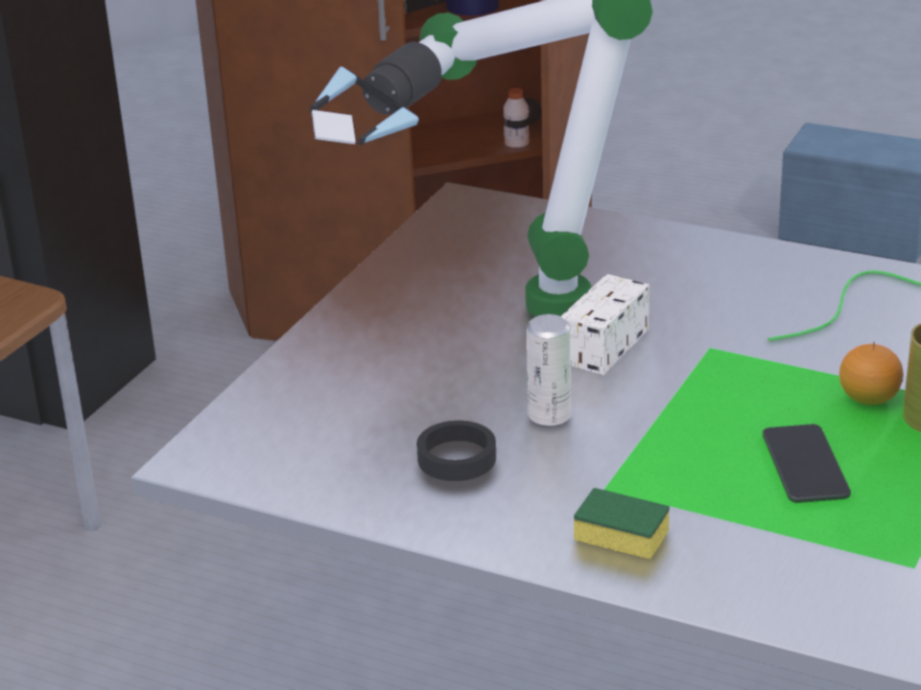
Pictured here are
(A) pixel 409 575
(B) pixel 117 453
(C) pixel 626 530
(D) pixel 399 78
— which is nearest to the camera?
(C) pixel 626 530

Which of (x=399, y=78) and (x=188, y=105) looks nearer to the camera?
(x=399, y=78)

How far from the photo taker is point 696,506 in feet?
6.96

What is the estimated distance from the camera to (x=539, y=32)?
7.846 feet

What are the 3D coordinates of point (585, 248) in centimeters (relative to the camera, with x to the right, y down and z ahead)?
(16.7, -12.8, 245.3)

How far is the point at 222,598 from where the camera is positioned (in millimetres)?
3045

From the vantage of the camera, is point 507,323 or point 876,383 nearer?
point 876,383

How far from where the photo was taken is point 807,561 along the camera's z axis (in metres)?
2.03

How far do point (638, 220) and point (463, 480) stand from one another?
28.05 inches

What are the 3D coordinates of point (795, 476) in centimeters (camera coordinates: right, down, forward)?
(39.1, 15.4, 215.1)

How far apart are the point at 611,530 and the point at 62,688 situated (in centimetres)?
118.5

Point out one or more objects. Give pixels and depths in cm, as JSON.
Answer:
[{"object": "tile", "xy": [333, 126], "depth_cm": 233.6}, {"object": "sponge", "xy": [621, 522], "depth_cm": 204.2}]

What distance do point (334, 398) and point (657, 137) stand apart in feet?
7.76

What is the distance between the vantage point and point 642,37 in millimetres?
5128

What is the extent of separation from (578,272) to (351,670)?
80.1 cm

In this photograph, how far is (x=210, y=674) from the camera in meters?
2.88

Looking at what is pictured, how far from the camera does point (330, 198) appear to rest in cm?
355.5

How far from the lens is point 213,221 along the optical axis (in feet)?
13.92
